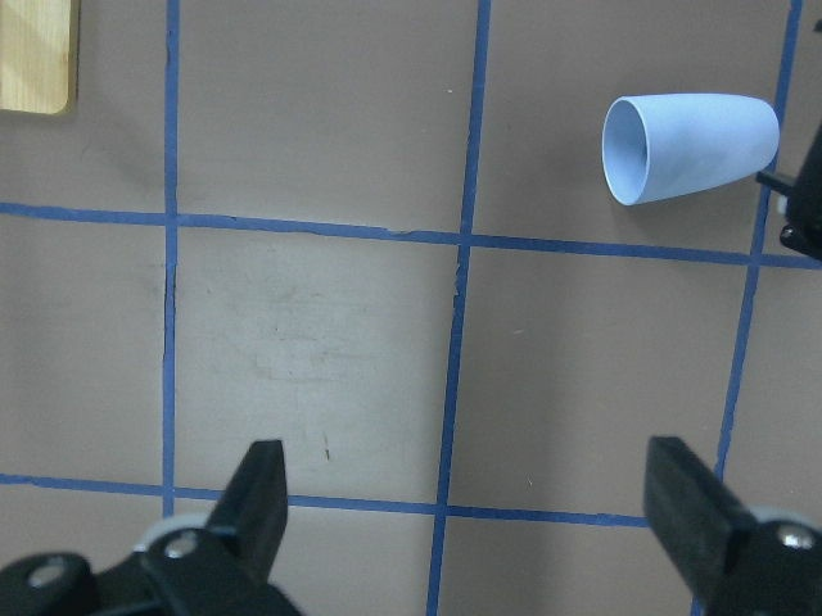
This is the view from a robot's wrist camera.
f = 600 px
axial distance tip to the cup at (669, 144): 26.8 cm
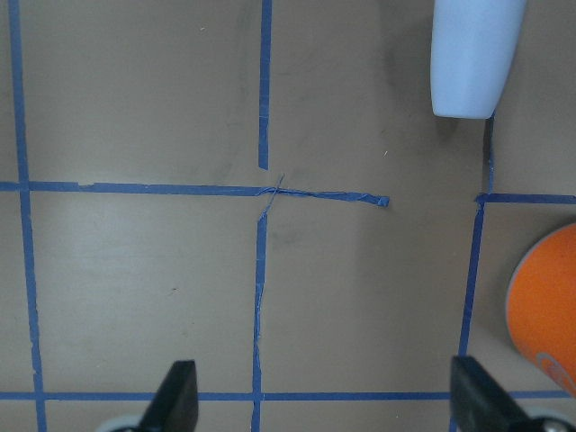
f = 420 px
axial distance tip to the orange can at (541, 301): 23.8 cm
